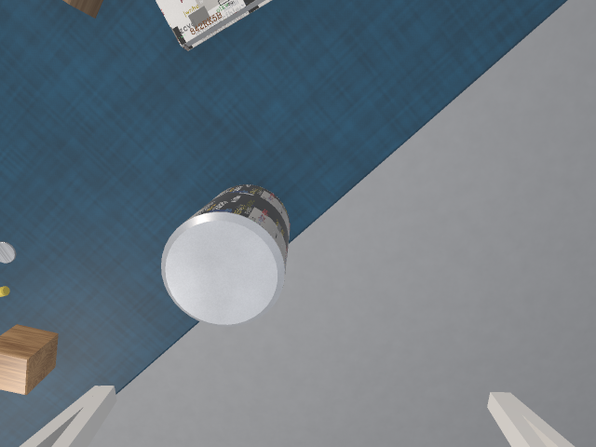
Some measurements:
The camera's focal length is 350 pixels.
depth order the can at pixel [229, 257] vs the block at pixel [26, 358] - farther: the block
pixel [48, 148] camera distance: 0.293m
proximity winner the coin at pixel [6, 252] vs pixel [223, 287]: pixel [223, 287]
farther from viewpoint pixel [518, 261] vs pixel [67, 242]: pixel [518, 261]
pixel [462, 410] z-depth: 1.499m
